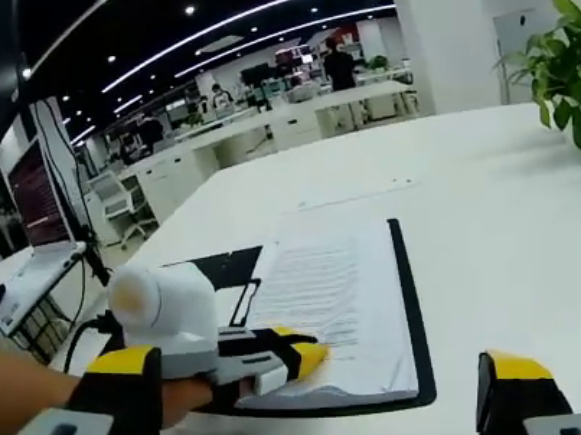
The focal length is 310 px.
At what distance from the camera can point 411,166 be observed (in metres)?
0.649

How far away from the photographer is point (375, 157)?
777 millimetres

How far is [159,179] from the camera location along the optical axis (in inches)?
108.11

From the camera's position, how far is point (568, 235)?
27.6 cm

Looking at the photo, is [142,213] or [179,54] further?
[179,54]

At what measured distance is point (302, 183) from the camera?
77.1cm

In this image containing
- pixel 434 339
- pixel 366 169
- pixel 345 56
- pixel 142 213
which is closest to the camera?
pixel 434 339

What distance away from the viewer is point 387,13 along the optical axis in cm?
542.4

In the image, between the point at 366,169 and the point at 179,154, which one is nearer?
the point at 366,169

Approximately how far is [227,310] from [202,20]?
5466 millimetres

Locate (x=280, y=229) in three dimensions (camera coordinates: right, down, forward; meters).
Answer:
(-0.019, 0.023, 0.576)

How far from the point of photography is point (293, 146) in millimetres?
2480

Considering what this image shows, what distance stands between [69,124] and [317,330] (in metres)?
6.494

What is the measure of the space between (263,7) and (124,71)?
2841mm

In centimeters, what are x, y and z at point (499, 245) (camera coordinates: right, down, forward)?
(26.9, 3.5, 32.5)

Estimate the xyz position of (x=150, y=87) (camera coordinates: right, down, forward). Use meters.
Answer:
(-2.881, -2.645, 5.325)

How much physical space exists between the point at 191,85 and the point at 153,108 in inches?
35.35

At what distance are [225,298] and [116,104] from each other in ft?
20.861

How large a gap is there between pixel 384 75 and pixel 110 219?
4518 millimetres

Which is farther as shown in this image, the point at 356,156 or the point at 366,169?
the point at 356,156

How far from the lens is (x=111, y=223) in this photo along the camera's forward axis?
3.113 meters

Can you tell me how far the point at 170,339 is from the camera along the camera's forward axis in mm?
171

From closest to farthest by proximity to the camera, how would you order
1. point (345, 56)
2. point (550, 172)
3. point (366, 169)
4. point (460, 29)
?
point (550, 172)
point (366, 169)
point (460, 29)
point (345, 56)
